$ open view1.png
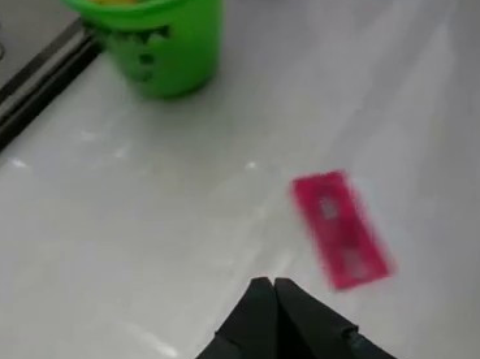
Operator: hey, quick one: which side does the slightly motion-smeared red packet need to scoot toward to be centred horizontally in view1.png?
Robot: left
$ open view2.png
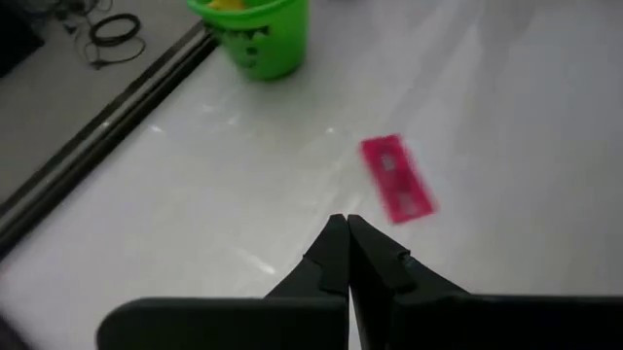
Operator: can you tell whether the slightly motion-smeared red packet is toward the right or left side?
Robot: right
